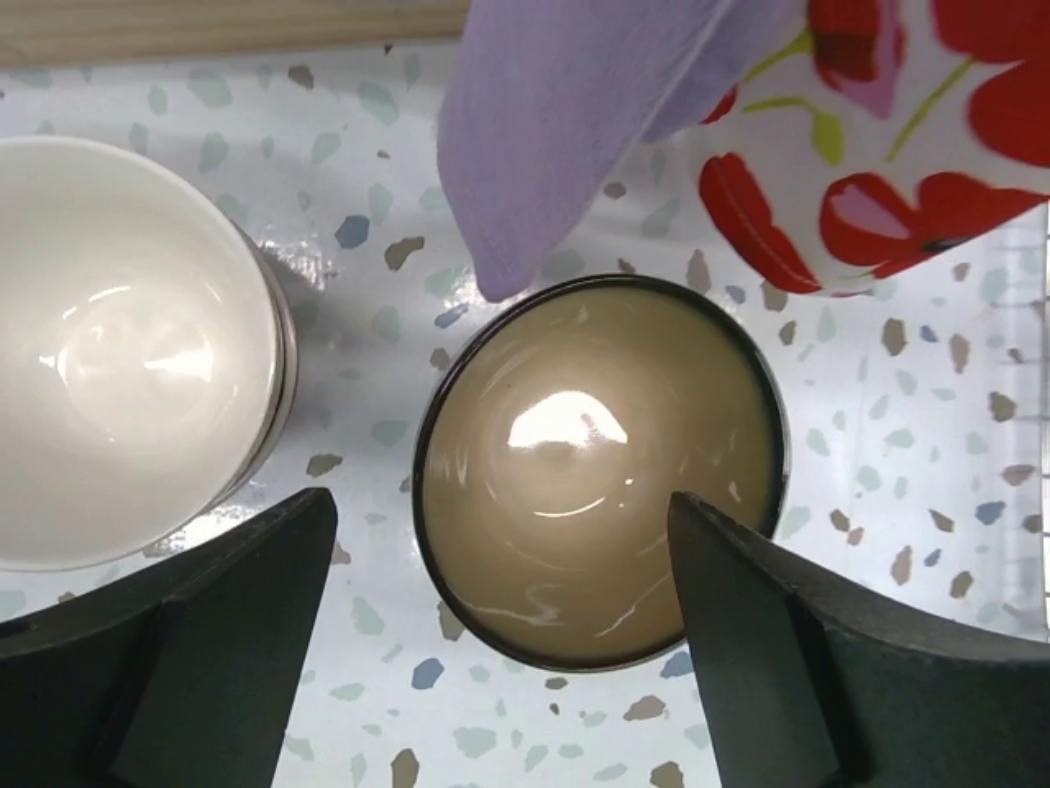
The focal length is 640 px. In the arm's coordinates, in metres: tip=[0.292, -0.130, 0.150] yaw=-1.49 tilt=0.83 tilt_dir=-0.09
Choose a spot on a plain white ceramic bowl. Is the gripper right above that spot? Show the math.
Plain white ceramic bowl: pixel (140, 345)
Going straight down, the gripper lands at: (466, 462)
Offset right in the image ≈ -0.113 m
Offset up in the image ≈ 0.040 m
Image right, in the arm's axes = (cos(yaw), sin(yaw)) = (cos(-1.49), sin(-1.49)) = (0.081, -0.997)
Image up, in the arm's axes = (-sin(yaw), cos(yaw)) = (0.997, 0.081)
Move = offset right · image right + offset up · image up = -0.113 · (0.081, -0.997) + 0.040 · (0.997, 0.081) = (0.031, 0.116) m
Goal = tip + move = (0.292, -0.130) + (0.031, 0.116) = (0.323, -0.014) m
Length of the move = √(0.031² + 0.116²) = 0.120 m
Lined up (within 0.02 m)? 0.120 ≥ 0.02, so no
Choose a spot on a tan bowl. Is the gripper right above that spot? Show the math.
Tan bowl: pixel (614, 393)
Going straight down, the gripper lands at: (466, 462)
Offset right in the image ≈ 0.055 m
Offset up in the image ≈ 0.026 m
Image right, in the arm's axes = (cos(yaw), sin(yaw)) = (cos(-1.49), sin(-1.49)) = (0.081, -0.997)
Image up, in the arm's axes = (-sin(yaw), cos(yaw)) = (0.997, 0.081)
Move = offset right · image right + offset up · image up = 0.055 · (0.081, -0.997) + 0.026 · (0.997, 0.081) = (0.030, -0.053) m
Goal = tip + move = (0.292, -0.130) + (0.030, -0.053) = (0.322, -0.183) m
Length of the move = √(0.030² + (-0.053)²) = 0.061 m
Lined up (within 0.02 m)? 0.061 ≥ 0.02, so no
